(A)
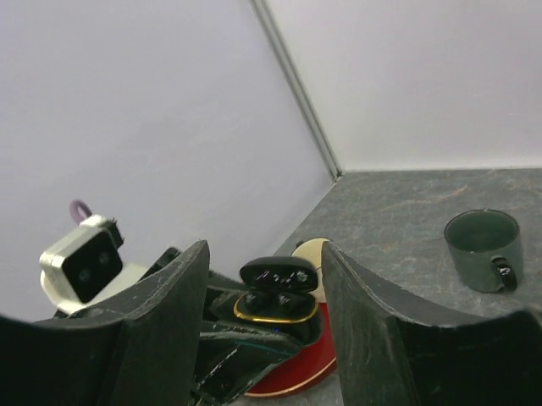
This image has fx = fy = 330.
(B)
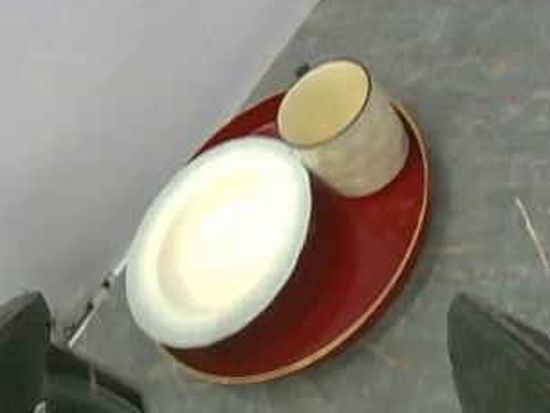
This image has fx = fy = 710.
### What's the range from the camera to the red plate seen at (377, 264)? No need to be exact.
57 cm

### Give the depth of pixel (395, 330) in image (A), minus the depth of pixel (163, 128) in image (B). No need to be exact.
-76 cm

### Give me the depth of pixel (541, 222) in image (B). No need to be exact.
51 cm

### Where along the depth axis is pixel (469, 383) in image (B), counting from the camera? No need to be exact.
13 cm

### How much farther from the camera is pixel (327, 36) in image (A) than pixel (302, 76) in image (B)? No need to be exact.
16 cm

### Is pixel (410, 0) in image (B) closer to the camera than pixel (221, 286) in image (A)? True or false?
false

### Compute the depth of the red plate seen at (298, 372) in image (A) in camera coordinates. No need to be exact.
50 cm

